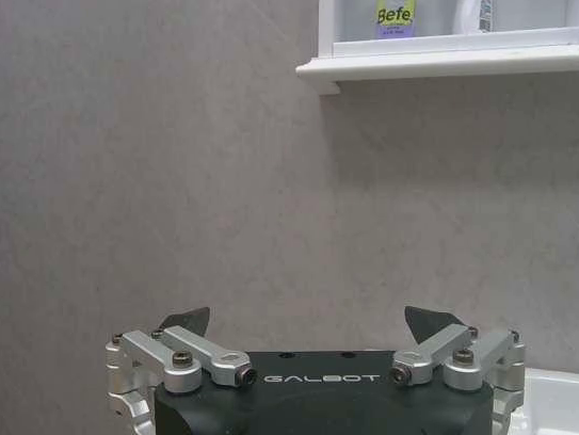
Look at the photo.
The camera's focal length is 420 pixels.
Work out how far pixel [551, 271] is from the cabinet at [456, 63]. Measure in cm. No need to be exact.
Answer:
Roughly 30 cm.
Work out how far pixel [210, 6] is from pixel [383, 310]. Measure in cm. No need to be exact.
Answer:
Roughly 52 cm.
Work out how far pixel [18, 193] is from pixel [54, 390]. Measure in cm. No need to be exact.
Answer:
Roughly 38 cm.
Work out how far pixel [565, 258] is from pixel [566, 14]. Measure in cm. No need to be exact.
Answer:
Roughly 30 cm.
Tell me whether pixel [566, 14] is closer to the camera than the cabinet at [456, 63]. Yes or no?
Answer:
No.
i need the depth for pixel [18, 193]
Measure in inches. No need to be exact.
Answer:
Roughly 30 in.
